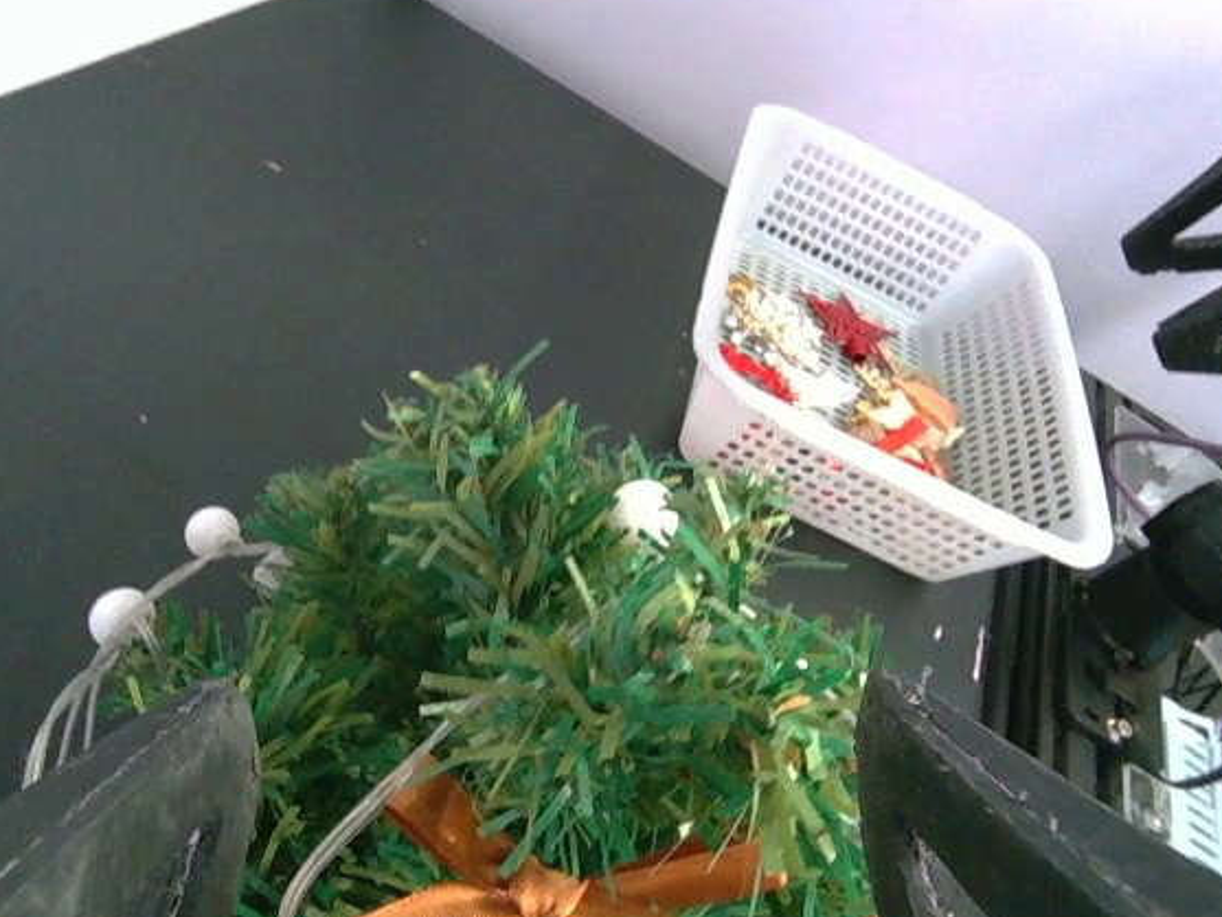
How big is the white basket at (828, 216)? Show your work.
Real size ≈ 26.7 cm
Edges: (710, 270), (1098, 464)
Size in pixels = √((1098 − 710)² + (464 − 270)²) = 434 px
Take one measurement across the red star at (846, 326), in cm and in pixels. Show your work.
Real size ≈ 7.6 cm
Edges: (807, 295), (882, 355)
Size in pixels = √((882 − 807)² + (355 − 295)²) = 96 px
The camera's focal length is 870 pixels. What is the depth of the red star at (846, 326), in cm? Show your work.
Depth = focal length × real size ÷ size in pixels = 870 × 7.6 ÷ 96 = 68.9 cm
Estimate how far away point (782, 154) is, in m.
0.678
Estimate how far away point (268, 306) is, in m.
0.500
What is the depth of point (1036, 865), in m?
0.061
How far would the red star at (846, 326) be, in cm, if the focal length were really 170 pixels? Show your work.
Depth = focal length × real size ÷ size in pixels = 170 × 7.6 ÷ 96 = 13.5 cm
